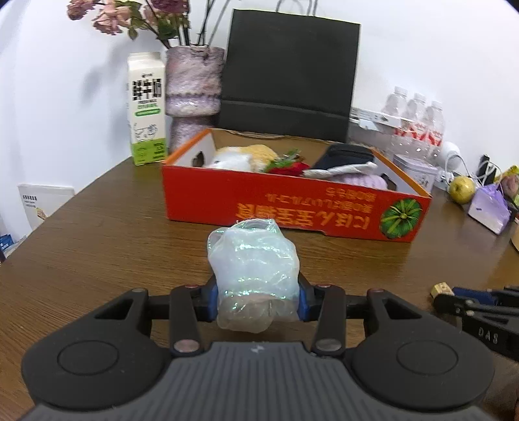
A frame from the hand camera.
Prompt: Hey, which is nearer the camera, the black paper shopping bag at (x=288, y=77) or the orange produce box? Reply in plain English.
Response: The orange produce box is closest.

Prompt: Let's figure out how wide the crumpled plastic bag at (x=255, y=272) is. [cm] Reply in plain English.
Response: About 4.3 centimetres.

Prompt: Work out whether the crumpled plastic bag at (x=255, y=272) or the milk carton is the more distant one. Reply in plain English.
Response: My answer is the milk carton.

